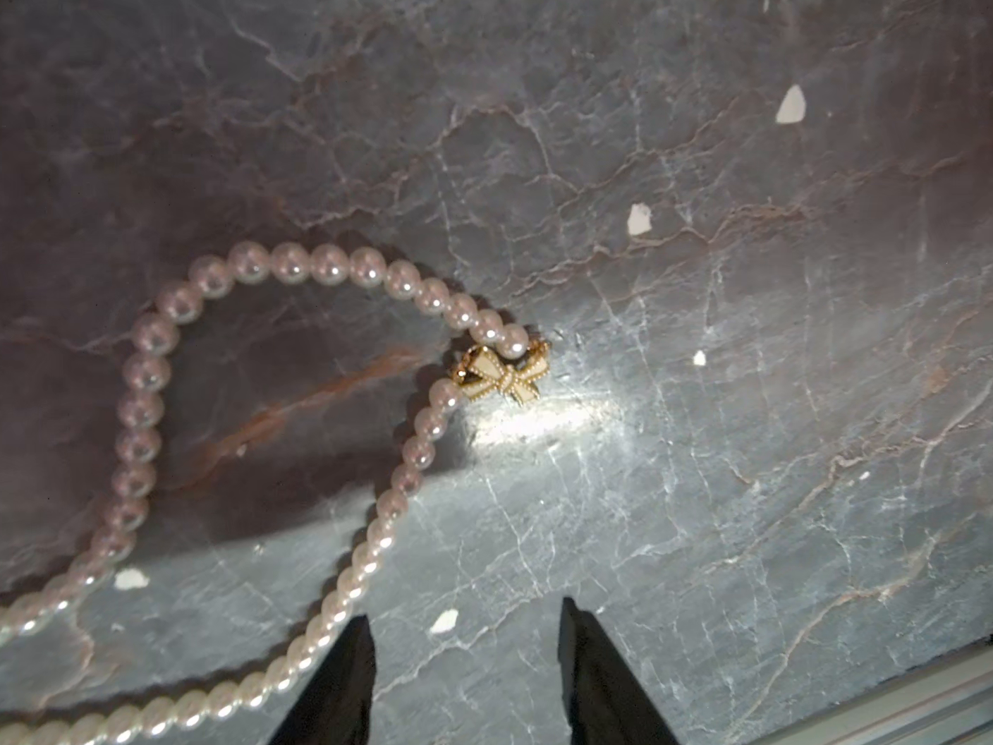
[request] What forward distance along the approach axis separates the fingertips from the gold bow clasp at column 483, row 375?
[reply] 3.6 cm
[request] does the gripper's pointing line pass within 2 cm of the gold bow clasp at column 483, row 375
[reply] no
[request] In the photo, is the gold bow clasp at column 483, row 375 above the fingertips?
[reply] yes
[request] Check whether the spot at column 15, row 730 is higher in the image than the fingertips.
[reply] no
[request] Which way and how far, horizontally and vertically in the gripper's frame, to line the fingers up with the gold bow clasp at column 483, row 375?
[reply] right by 0.3 cm and up by 3.6 cm
